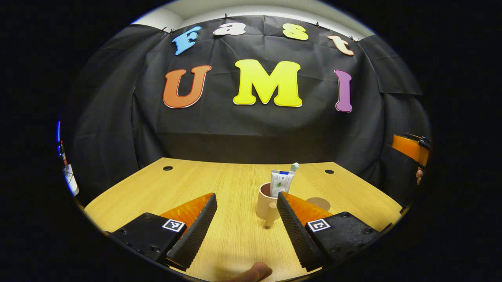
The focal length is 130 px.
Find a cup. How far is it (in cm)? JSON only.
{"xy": [267, 212], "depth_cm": 24.9}
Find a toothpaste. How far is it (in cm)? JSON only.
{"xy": [281, 179], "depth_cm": 22.9}
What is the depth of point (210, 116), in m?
0.581
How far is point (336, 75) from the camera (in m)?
0.503
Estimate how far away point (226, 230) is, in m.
0.225
